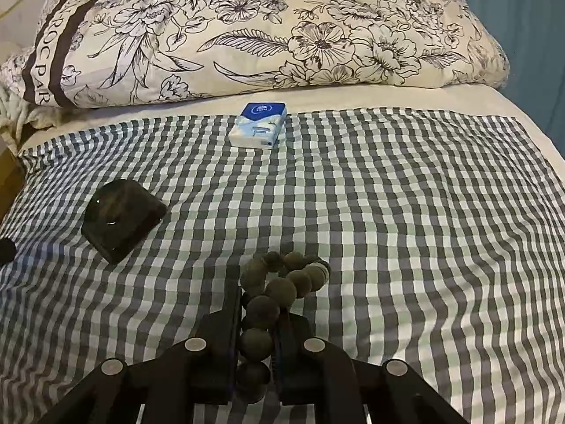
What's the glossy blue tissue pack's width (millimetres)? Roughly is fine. 57 mm
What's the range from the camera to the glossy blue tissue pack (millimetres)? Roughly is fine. 299 mm
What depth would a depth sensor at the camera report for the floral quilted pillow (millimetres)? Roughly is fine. 332 mm
